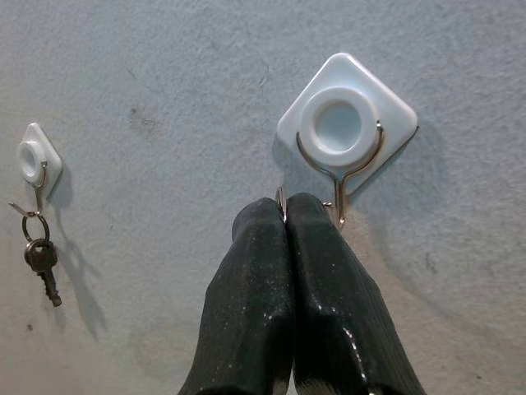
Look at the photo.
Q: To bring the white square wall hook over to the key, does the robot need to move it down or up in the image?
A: down
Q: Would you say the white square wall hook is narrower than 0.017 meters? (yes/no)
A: no
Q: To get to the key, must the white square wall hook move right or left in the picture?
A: left
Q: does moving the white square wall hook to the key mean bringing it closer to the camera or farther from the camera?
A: farther
